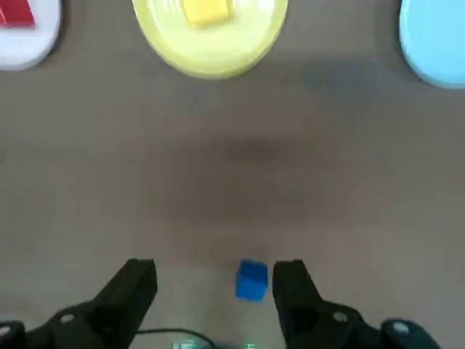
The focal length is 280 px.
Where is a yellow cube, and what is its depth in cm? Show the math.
Position in the image: (202, 12)
Opposite edges: (185, 13), (228, 13)
Span in the image = 228 − 185 = 43 px
Physical span ≈ 5.1 cm
Depth = focal length × physical span / span in the image = 280 × 5.1 / 43 = 33.2 cm
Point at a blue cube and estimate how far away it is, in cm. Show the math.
Position in the image: (252, 273)
Opposite edges: (247, 299), (256, 261)
Span in the image = √((256 − 247)² + (299 − 261)²) = 39 px
Physical span ≈ 6.8 cm
Depth = focal length × physical span / span in the image = 280 × 6.8 / 39 = 48.8 cm
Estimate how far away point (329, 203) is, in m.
0.457
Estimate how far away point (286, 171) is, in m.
0.436
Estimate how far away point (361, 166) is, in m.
0.426
